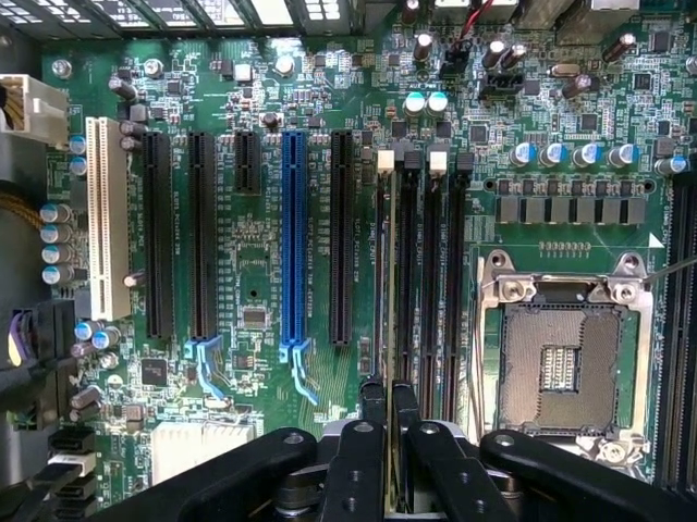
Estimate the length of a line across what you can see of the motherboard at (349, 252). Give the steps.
Physical size ≈ 27.1 cm
Opposite edges: (46, 267), (671, 237)
Size in pixels = sqrt((671 - 46)^2 + (267 - 237)^2) = 626 px
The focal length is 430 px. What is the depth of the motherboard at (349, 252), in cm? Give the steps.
Depth = focal length * physical size / size in pixels = 430 * 27.1 / 626 = 18.6 cm
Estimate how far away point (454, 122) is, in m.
0.182
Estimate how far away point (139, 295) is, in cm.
19.5
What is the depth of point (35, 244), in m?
0.192
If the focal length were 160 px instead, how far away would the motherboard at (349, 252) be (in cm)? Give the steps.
Depth = focal length * physical size / size in pixels = 160 * 27.1 / 626 = 6.9 cm
